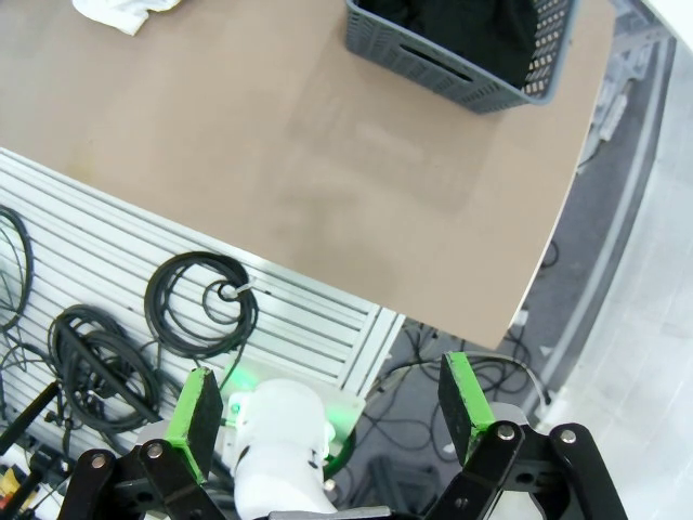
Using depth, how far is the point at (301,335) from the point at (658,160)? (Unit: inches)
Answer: 70.1
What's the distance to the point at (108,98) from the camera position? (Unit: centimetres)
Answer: 39.1
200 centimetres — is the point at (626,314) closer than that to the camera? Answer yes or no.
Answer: Yes.
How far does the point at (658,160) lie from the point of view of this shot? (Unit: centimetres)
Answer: 135.4
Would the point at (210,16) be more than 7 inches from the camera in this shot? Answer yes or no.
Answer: Yes.
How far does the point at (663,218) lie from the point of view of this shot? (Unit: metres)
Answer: 1.259
